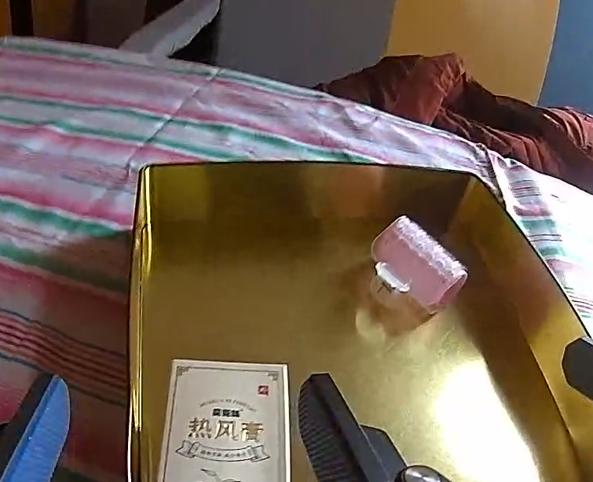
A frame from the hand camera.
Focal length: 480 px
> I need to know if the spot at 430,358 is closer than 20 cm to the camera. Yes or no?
No.
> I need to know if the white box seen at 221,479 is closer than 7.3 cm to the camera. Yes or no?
No.
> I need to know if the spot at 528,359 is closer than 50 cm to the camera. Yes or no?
Yes.
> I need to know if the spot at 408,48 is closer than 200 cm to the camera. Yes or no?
Yes.
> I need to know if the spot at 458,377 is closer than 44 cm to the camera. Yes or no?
Yes.
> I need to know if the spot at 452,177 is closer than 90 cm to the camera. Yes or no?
Yes.
